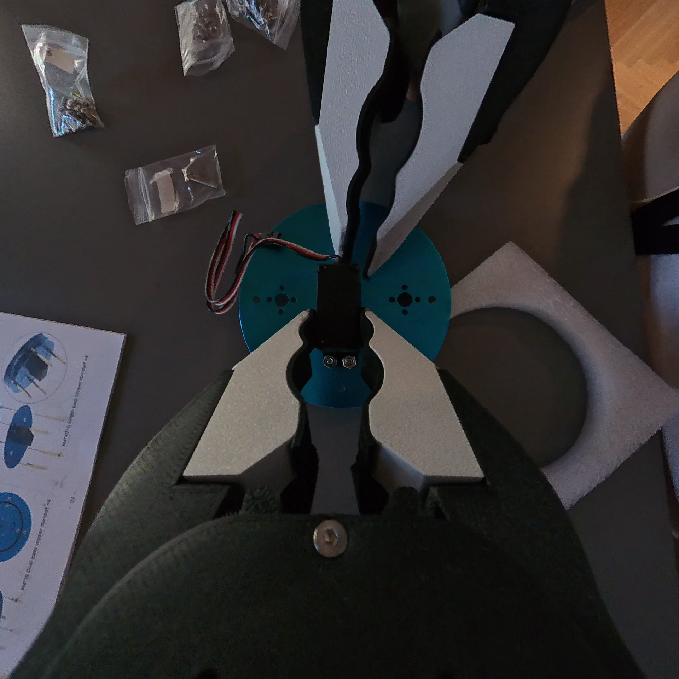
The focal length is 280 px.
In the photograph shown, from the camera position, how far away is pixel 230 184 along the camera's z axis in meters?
0.190

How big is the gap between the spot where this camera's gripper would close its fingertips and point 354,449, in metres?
0.080

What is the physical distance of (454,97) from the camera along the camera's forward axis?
0.349 feet

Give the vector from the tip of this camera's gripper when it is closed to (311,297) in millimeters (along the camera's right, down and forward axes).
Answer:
(-16, -10, 10)

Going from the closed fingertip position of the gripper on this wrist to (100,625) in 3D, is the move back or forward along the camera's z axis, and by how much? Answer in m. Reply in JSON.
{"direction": "back", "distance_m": 0.112}

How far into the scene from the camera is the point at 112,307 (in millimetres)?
188

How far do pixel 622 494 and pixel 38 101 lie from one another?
0.456 metres

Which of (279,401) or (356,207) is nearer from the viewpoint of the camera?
(279,401)

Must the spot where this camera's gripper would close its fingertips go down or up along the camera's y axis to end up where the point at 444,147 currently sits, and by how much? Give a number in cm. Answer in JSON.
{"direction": "up", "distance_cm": 6.2}

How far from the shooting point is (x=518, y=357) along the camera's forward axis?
6.44 inches

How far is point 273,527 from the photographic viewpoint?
0.052 meters

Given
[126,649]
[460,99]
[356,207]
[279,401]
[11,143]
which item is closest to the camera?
[126,649]

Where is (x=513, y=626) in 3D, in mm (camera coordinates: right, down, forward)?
(25, 41, 41)

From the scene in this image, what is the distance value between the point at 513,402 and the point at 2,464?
31.6cm

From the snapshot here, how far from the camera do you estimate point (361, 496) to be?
0.530ft

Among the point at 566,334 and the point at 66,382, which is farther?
the point at 66,382

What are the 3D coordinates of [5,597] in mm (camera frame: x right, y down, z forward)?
(-200, 154, 170)

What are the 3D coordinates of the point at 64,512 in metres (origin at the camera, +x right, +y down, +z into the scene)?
(-0.168, 0.106, 0.174)

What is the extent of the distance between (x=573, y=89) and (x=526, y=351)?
16.9cm

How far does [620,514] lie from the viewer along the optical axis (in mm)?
151

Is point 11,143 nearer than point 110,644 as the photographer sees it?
No

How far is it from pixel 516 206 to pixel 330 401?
16.2 centimetres

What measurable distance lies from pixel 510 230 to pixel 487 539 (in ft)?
0.573

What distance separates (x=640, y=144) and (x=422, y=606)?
10.49 inches

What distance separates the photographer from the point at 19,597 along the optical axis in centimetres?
17.0

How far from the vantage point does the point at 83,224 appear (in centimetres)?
19.6

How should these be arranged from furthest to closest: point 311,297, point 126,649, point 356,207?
point 311,297 → point 356,207 → point 126,649
